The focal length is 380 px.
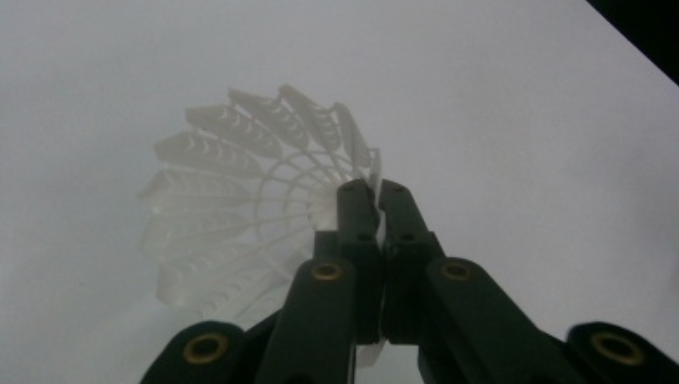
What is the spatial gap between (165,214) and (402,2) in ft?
0.746

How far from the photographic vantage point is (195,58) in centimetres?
19.4

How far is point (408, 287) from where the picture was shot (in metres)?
0.081

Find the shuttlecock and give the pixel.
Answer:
(252, 214)

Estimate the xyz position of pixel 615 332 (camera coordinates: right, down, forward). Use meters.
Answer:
(0.043, 0.022, 0.059)

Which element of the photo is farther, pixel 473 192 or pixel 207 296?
pixel 473 192

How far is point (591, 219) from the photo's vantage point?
0.247 m

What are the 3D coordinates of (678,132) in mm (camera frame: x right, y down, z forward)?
(295, -51, 330)

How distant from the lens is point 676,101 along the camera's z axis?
352 millimetres

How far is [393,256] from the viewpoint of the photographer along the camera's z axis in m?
0.080

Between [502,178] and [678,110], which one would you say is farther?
[678,110]

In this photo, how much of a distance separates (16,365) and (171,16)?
0.171 metres

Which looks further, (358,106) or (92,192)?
(358,106)

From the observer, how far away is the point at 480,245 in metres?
0.207

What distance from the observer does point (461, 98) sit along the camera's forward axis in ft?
0.832

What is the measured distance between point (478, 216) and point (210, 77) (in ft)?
0.539

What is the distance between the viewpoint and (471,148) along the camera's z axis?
237mm

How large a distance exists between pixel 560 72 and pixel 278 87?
0.243 m
